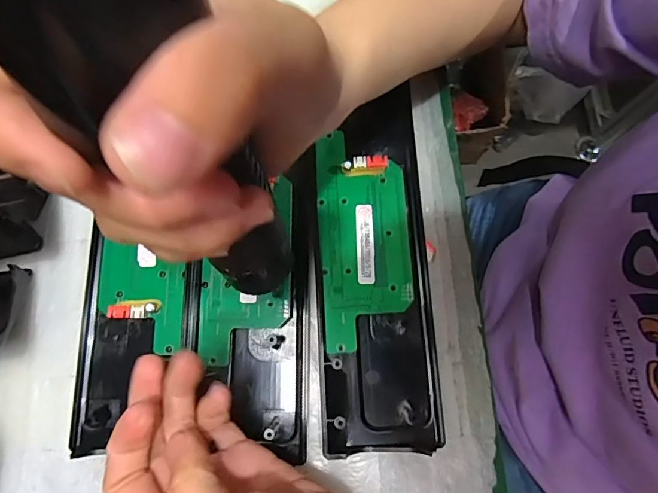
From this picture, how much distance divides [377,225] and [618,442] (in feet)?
0.637

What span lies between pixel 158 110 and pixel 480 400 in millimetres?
249

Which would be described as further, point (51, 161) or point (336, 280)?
point (336, 280)

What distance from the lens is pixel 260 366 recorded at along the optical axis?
0.869ft

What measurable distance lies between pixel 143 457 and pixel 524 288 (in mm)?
301

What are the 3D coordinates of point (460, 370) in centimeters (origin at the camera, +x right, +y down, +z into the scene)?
(7.9, 7.4, 26.5)

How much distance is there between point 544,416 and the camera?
0.348m

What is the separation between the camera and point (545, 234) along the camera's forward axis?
379 millimetres

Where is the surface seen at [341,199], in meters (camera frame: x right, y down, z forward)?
(0.008, -0.029, 0.275)

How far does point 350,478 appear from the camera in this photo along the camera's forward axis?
0.813 feet

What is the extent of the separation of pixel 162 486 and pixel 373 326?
136 mm

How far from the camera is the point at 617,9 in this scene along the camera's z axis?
0.751ft

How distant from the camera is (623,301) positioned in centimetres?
25.3

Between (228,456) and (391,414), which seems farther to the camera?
(391,414)

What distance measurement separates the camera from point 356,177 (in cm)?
27.7

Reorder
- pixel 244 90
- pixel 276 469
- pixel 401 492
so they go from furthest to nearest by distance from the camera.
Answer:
pixel 401 492 > pixel 276 469 > pixel 244 90

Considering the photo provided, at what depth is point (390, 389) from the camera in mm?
258

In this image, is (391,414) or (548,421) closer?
(391,414)

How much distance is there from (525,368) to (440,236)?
154mm

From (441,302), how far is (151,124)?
22.6cm

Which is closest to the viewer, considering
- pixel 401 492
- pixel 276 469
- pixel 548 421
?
pixel 276 469

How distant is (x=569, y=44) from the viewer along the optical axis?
0.262 m

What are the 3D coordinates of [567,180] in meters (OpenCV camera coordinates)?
(0.219, -0.060, 0.404)
